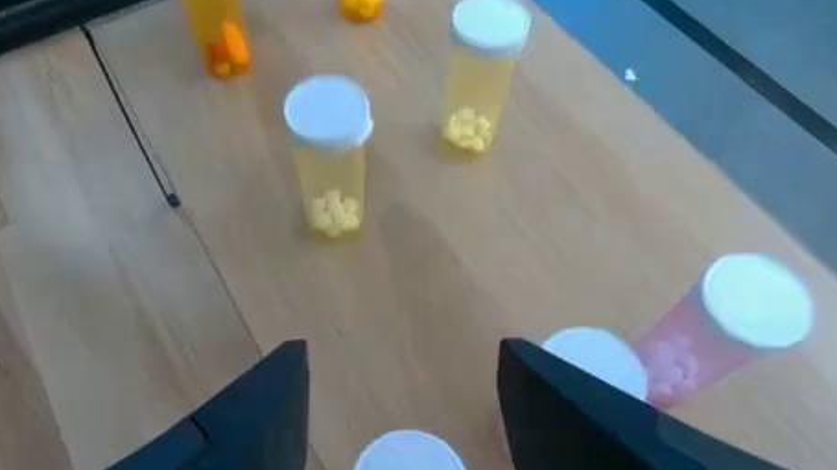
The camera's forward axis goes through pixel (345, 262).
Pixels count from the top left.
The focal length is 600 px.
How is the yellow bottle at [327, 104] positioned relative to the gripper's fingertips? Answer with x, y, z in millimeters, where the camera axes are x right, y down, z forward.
(-19, -66, 73)
